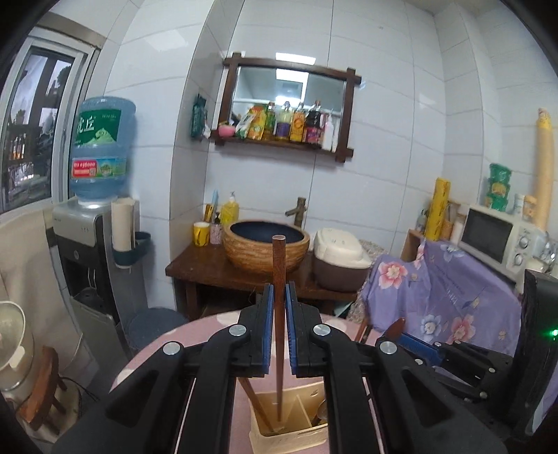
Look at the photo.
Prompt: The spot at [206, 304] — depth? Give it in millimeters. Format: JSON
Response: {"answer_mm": 923}

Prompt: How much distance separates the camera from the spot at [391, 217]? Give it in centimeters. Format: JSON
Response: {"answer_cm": 118.7}

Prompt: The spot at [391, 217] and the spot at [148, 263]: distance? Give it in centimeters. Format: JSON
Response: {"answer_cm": 135.2}

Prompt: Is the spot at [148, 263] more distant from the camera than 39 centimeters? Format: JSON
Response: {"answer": true}

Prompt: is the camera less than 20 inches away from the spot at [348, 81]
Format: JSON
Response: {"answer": false}

